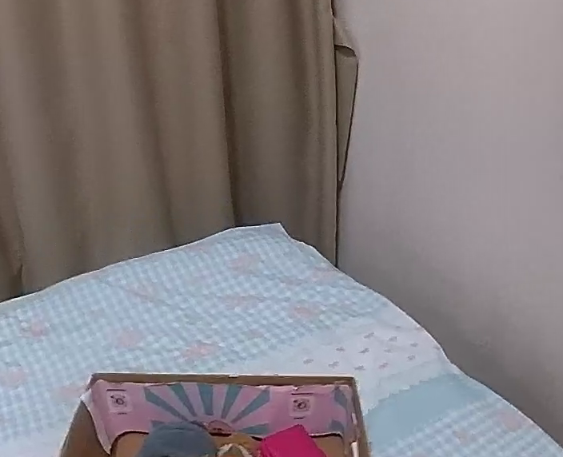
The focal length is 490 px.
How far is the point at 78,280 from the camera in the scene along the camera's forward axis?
83.2 centimetres

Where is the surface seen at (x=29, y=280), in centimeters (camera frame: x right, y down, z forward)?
(-54.6, 9.3, 97.5)

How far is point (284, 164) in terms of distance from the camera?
1.158 meters

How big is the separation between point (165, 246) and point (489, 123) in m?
0.706

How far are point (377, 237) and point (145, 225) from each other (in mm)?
500

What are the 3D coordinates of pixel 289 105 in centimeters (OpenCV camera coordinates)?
(2.5, -28.3, 110.3)

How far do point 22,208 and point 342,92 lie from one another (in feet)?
2.298

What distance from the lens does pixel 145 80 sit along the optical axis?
919mm

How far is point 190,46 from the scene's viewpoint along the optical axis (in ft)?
3.089

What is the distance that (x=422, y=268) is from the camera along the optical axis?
0.964 m

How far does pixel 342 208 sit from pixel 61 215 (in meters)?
0.628

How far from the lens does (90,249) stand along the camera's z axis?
1.003 metres

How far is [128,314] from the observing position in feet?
2.564

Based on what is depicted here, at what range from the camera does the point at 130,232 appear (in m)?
1.013

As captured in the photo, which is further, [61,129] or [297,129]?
[297,129]

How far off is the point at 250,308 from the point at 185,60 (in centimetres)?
51.7

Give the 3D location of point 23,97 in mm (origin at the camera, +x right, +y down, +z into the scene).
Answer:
(-454, -272, 805)

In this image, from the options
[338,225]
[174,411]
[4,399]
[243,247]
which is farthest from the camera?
[338,225]

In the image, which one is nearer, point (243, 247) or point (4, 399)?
point (4, 399)

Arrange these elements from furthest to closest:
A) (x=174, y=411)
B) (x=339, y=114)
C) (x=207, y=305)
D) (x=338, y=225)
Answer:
(x=338, y=225), (x=339, y=114), (x=207, y=305), (x=174, y=411)

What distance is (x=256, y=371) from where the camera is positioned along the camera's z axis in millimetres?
686

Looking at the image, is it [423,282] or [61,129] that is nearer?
[61,129]

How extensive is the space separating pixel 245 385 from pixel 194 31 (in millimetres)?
719
